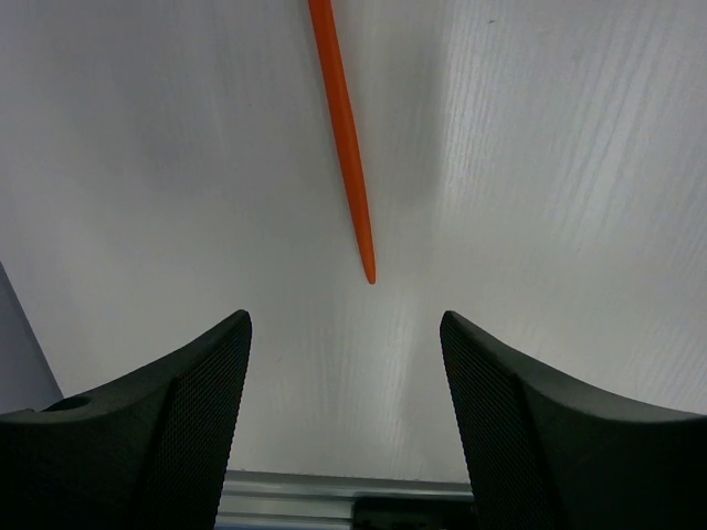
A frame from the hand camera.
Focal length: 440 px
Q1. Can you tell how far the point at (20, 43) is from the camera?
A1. 15.8 cm

